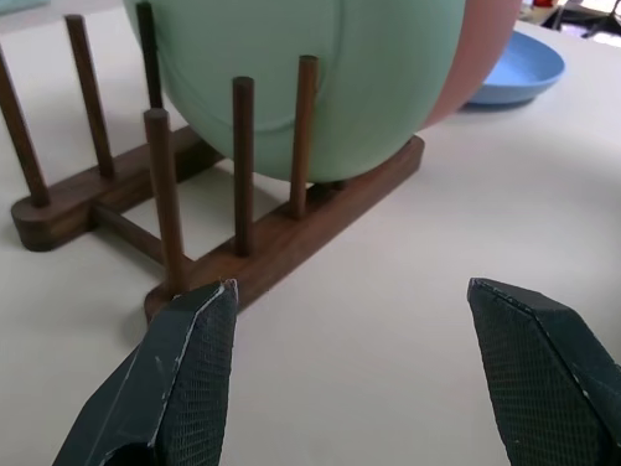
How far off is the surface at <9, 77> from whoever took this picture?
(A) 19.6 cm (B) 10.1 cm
(A)
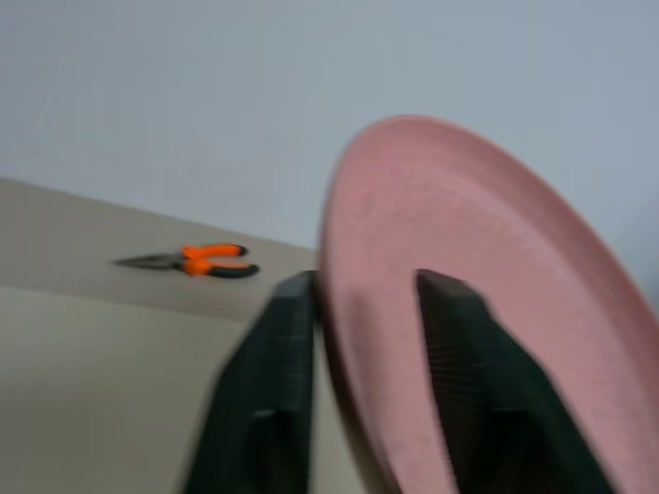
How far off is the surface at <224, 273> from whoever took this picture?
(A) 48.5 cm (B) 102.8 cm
(A)
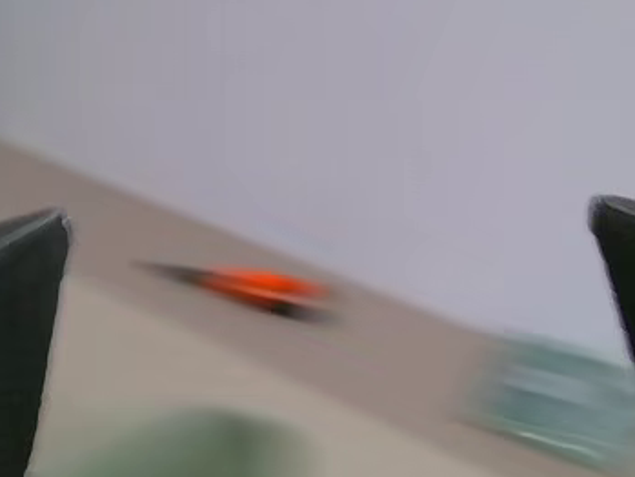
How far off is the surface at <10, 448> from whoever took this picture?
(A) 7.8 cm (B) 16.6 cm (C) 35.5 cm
(A)
